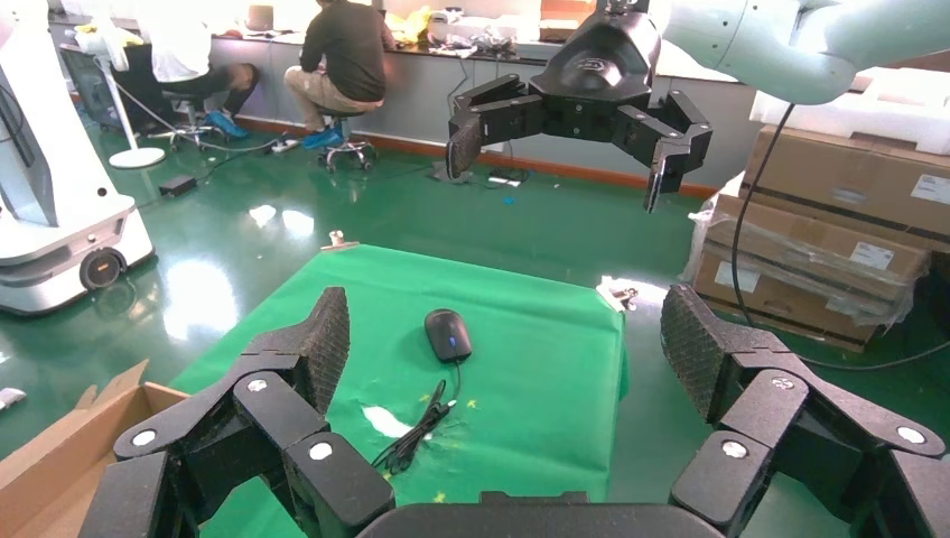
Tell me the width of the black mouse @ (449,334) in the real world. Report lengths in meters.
Around 0.058 meters, I'd say.
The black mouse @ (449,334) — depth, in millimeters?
The camera is 724 millimeters from the black mouse @ (449,334).
